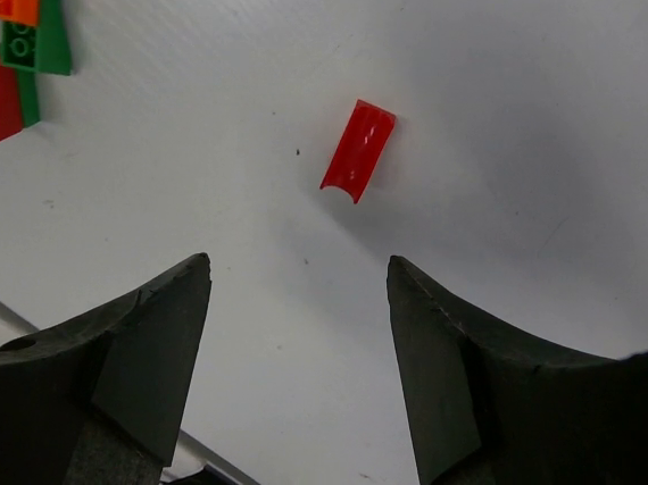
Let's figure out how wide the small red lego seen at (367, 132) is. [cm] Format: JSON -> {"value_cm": 1.5}
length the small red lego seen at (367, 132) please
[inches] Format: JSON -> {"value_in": 1.3}
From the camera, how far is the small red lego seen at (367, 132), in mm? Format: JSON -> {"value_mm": 165}
